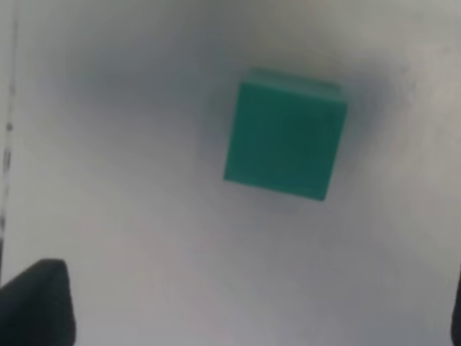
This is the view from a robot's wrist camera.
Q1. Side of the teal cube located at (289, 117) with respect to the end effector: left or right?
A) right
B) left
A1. A) right

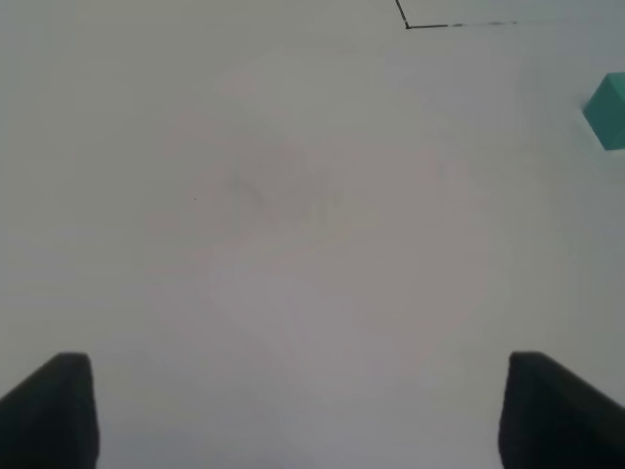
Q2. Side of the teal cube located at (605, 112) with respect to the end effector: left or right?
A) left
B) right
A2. B) right

